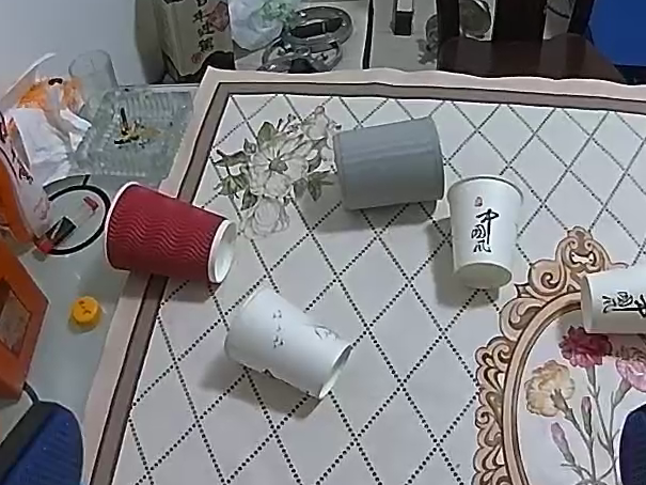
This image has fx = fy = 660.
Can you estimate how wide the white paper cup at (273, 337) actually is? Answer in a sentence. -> The real-world width of the white paper cup at (273, 337) is close to 2.2 inches.
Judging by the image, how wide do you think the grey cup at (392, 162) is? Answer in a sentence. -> The real-world width of the grey cup at (392, 162) is close to 4.1 inches.
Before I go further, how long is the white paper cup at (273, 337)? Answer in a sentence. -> End to end, the white paper cup at (273, 337) spans about 3.8 inches.
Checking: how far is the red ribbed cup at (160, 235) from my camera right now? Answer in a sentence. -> The red ribbed cup at (160, 235) sits 23.3 inches from the camera.
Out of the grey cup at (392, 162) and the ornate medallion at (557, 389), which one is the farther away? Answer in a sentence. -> Given the grey cup at (392, 162) and the ornate medallion at (557, 389), the farther one from the lens is the grey cup.
